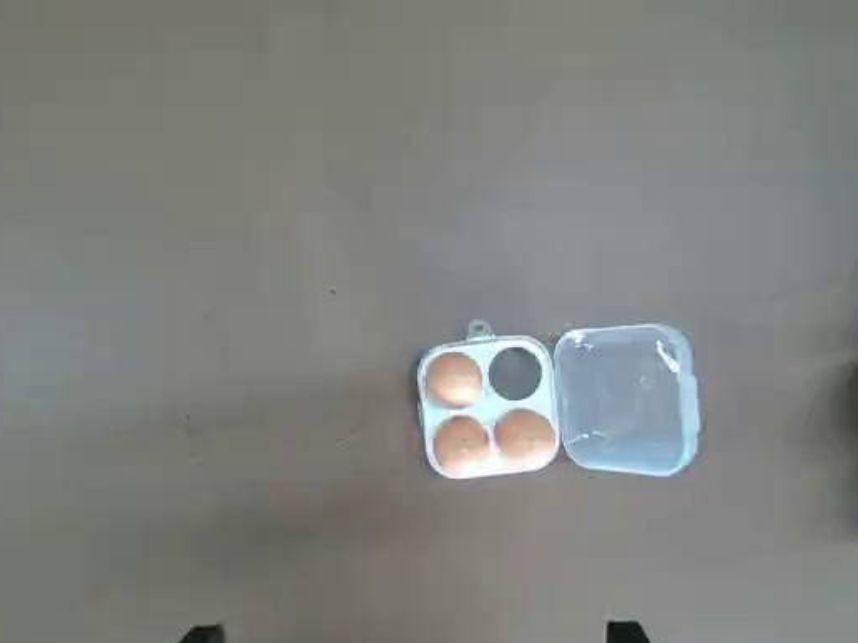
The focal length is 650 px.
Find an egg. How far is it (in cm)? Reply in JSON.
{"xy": [453, 374], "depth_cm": 46.8}
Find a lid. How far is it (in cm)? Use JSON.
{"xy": [627, 391], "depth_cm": 47.7}
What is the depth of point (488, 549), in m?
0.54
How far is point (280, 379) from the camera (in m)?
0.52
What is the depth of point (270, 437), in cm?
52.4
